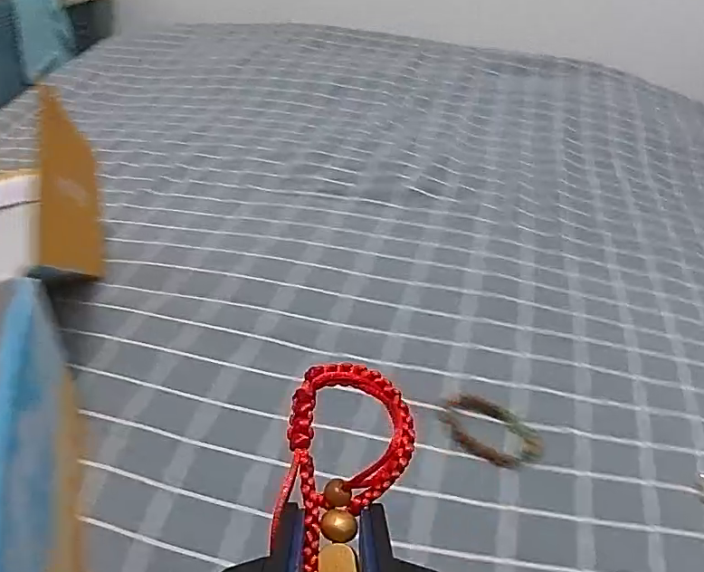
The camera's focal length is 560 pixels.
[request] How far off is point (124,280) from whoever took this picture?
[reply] 47.5 cm
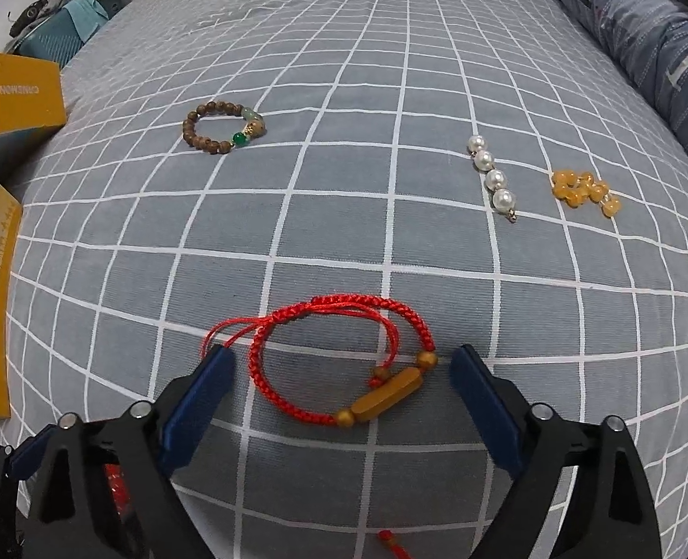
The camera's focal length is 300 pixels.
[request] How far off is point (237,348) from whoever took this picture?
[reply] 11.1 cm
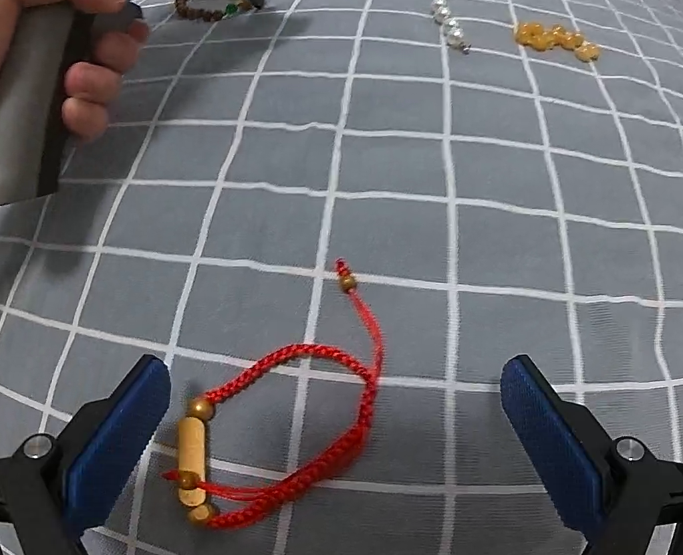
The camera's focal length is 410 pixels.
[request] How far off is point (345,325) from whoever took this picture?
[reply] 14.1 cm
